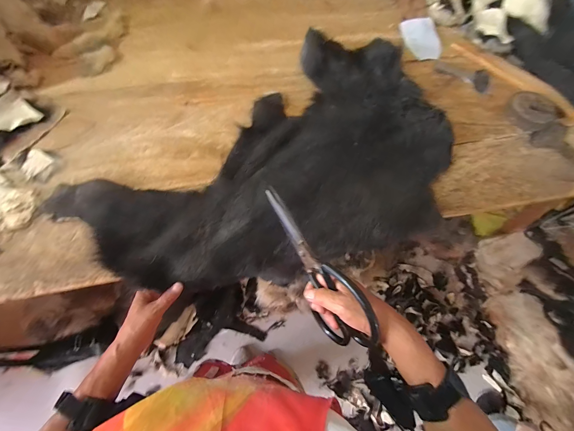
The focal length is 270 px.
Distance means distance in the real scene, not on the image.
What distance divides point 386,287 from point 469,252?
1.292 feet

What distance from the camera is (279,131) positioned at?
53.1 cm

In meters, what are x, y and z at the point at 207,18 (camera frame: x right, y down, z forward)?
(-0.200, -0.496, 0.667)

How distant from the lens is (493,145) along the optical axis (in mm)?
551

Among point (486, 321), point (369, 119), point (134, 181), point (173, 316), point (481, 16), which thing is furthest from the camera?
point (486, 321)

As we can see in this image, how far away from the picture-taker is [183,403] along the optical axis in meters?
0.251

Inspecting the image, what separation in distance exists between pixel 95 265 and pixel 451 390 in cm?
49.8

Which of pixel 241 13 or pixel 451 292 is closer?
pixel 241 13

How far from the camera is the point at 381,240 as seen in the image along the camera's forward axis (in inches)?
18.63

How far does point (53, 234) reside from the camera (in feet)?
1.437

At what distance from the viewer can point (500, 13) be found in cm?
64.4

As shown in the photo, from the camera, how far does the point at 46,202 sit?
0.456 meters

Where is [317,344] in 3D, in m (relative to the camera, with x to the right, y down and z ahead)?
(0.135, 0.561, 1.157)

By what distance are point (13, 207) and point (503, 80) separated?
1015 millimetres

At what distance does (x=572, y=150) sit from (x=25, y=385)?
73.48 inches

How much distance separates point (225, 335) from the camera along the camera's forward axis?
117.7 cm

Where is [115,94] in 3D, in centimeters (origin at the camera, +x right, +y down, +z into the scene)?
(-36.7, -25.8, 56.8)

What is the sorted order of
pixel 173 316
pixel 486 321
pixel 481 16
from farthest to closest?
pixel 486 321, pixel 173 316, pixel 481 16

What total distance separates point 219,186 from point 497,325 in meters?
1.370

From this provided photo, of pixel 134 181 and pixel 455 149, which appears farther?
pixel 455 149

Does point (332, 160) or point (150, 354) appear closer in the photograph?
point (332, 160)

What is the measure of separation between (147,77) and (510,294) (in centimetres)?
146.9

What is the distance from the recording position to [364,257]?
46.91 inches
